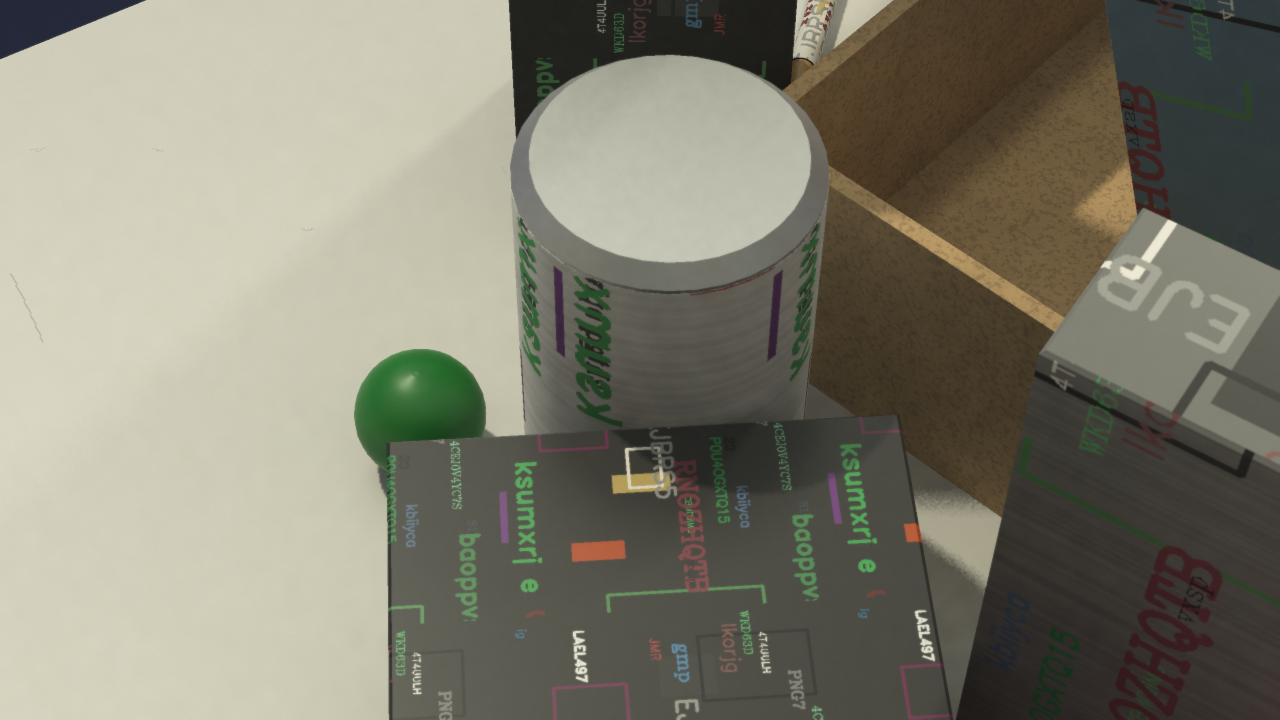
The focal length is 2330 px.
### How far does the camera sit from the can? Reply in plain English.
Along the camera's viewing axis, the can is 46.2 cm out.

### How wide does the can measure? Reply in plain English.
The span of the can from edge to edge is 6.4 cm.

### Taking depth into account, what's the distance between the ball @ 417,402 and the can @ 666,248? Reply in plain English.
The distance from the ball @ 417,402 to the can @ 666,248 is 11.2 cm.

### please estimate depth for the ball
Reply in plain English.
The camera's distance to the ball comes out to 55.3 cm.

